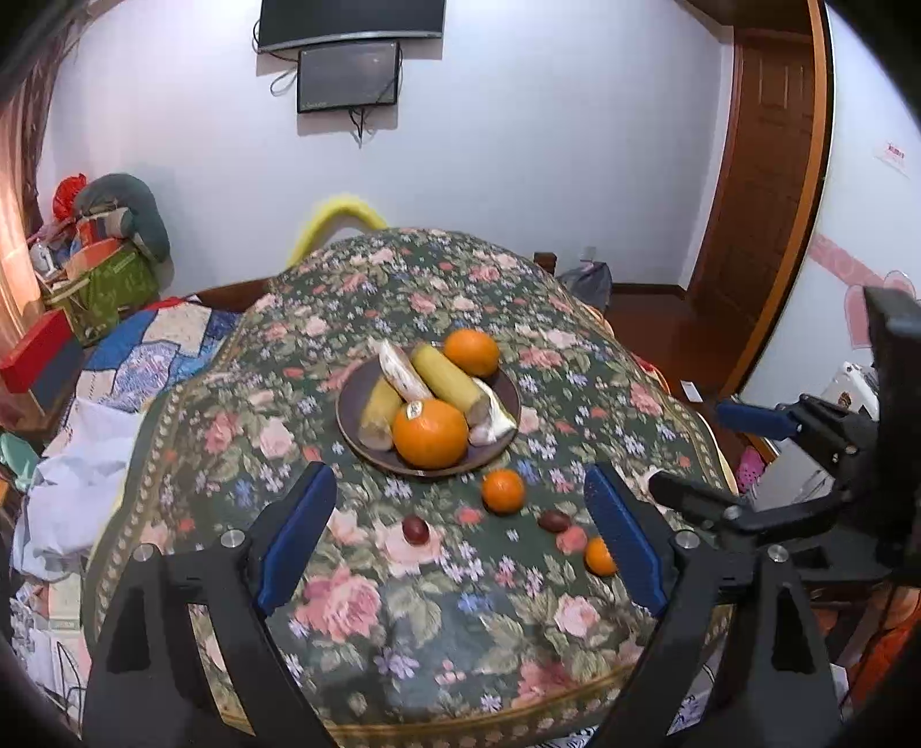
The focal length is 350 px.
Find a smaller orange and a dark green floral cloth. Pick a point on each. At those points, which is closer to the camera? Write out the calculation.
Smaller orange: at (503, 487), depth: about 27.5 cm
Dark green floral cloth: at (484, 634), depth: about 19.3 cm
Comparison: 19.3 < 27.5
Closer to the camera: dark green floral cloth
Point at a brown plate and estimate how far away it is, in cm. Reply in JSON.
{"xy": [356, 390], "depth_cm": 38.0}
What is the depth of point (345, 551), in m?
0.241
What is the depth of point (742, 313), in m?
1.586
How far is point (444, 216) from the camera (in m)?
1.506
